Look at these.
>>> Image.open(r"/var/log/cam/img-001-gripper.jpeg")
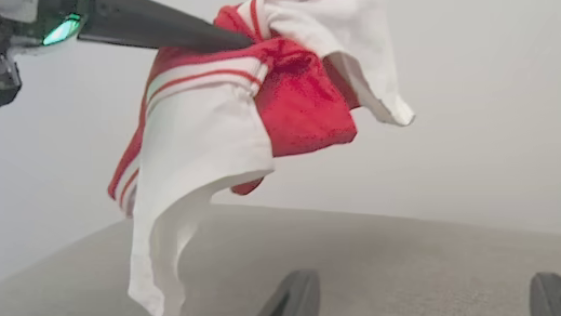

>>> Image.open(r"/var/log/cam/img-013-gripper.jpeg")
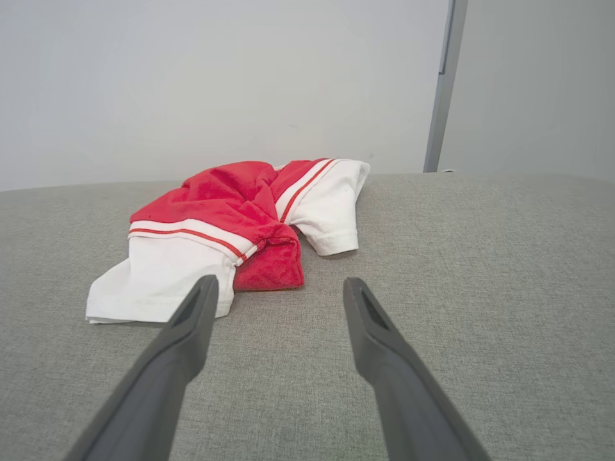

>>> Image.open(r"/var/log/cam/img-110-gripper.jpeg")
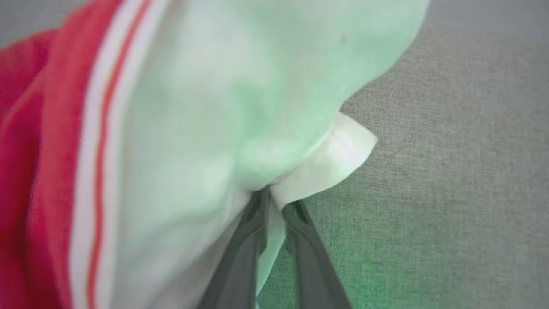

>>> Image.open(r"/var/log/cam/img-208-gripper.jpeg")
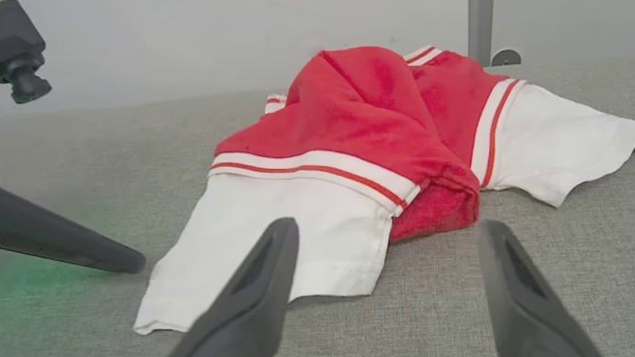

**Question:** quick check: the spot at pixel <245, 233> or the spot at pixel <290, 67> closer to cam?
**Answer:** spot at pixel <245, 233>

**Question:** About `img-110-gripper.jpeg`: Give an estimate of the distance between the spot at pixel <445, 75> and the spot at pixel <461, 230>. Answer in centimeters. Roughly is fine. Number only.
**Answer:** 8

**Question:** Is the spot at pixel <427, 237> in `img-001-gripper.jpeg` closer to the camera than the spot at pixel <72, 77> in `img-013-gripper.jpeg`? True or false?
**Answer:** true

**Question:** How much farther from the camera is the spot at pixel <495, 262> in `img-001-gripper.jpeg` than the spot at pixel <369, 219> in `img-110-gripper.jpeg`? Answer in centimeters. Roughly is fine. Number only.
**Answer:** 23

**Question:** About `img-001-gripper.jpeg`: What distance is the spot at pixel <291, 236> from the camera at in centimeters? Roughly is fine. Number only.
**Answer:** 45

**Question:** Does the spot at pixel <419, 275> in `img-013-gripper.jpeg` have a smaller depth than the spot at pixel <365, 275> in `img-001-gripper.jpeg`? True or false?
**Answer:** true

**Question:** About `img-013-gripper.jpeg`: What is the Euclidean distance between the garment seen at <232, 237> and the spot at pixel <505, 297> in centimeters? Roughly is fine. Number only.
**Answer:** 20

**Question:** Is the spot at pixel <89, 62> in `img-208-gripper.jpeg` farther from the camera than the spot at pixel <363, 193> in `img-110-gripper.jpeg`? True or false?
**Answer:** true

